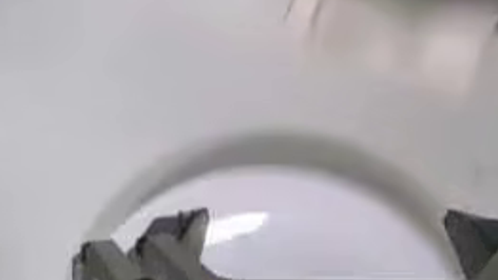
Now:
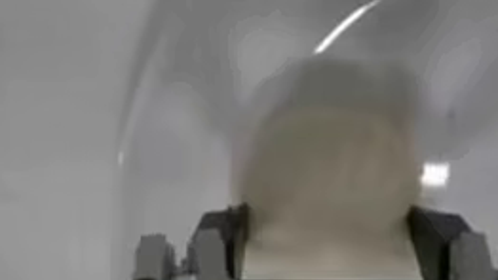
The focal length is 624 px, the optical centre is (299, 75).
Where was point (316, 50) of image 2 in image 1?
hidden
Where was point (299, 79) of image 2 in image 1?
out of view
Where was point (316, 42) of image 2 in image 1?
hidden
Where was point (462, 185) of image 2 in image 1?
out of view
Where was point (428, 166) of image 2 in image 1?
out of view
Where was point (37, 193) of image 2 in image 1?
out of view
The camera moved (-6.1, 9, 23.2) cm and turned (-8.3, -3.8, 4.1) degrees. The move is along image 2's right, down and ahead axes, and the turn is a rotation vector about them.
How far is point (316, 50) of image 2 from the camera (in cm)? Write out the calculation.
Same point in image 1: hidden, so can't triangulate
Depth ≈ 24.8 cm
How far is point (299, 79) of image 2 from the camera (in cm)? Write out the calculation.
Same point in image 1: out of view, so can't triangulate
Depth ≈ 25.0 cm
